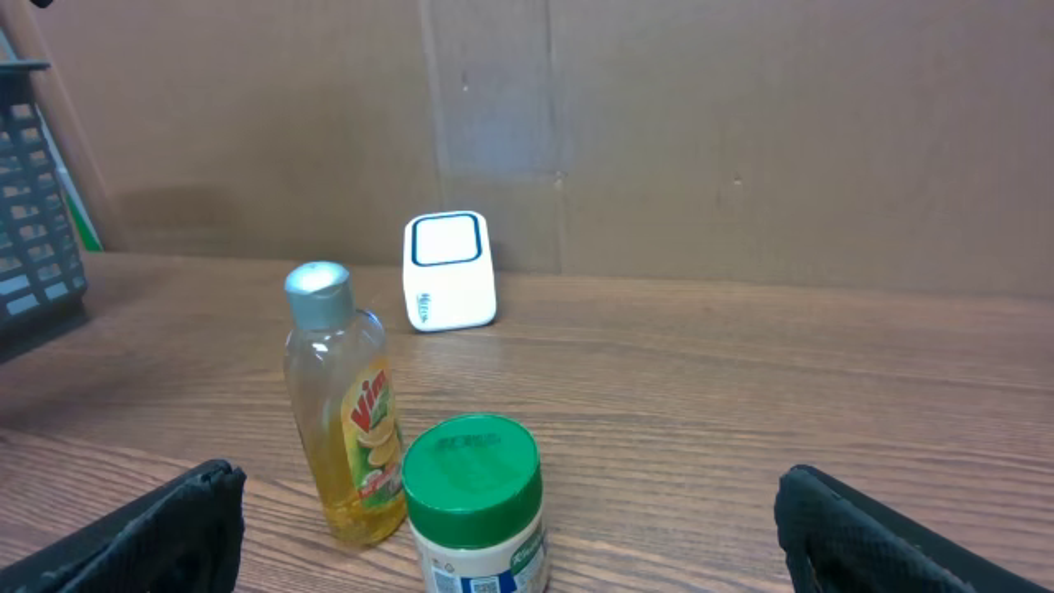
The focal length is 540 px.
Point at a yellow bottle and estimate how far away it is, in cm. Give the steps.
Pixel: (338, 376)
Edge pixels: (293, 411), (390, 394)
Apparent size = sqrt((390 - 293)^2 + (411 - 394)^2) = 98 px
Real size ≈ 5.0 cm
Distance from the camera = focal length * real size / apparent size = 540 * 5.0 / 98 = 27.6 cm
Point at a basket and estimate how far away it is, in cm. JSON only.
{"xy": [41, 270], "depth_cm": 56.5}
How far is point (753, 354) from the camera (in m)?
0.466
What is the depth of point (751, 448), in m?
0.361
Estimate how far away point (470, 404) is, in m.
0.431
